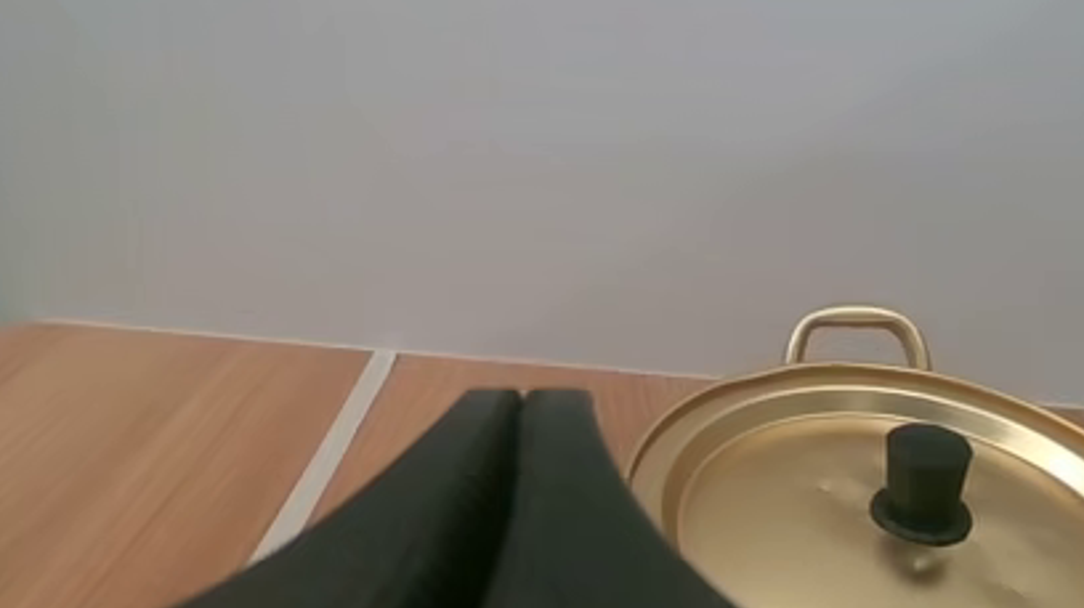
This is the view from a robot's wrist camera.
Is the left half of the image free of the black knob? Yes
Which side edge of the image is the black knob not close to, left or right? Left
